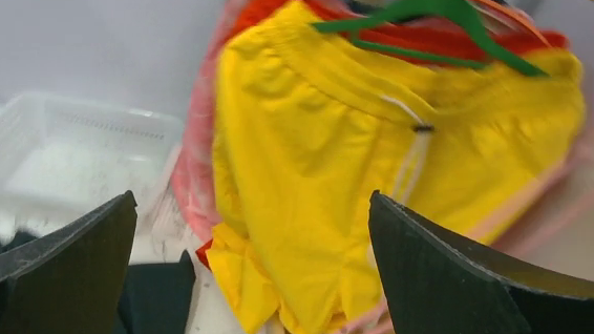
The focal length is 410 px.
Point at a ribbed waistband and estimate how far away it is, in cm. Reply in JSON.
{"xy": [361, 78], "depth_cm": 42.9}
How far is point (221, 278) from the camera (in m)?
0.601
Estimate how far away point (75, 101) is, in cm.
83.1
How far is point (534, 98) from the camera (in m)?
0.426
